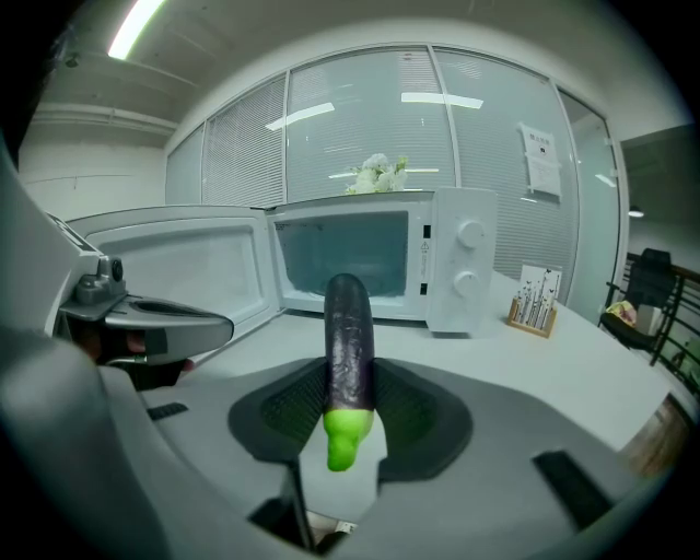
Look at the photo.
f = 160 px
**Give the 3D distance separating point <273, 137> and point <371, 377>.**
About 148.9 centimeters.

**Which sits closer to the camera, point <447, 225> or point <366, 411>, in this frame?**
Point <366, 411>.

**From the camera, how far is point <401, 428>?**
About 6.8 centimeters.

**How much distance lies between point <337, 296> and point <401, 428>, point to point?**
About 10.0 centimeters.

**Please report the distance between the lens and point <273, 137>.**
About 92.5 centimeters.

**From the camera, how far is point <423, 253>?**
About 27.1 centimeters.

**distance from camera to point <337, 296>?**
About 13.5 centimeters.

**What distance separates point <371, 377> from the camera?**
About 10.3 centimeters.

